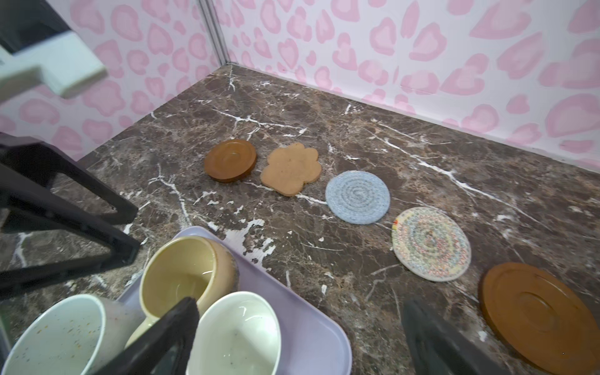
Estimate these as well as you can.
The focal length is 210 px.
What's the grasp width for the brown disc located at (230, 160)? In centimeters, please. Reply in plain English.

It measures about 10.8 centimeters.

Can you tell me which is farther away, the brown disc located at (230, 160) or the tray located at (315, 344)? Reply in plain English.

I think the brown disc.

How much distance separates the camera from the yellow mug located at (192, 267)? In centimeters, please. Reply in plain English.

It's about 28.4 centimeters away.

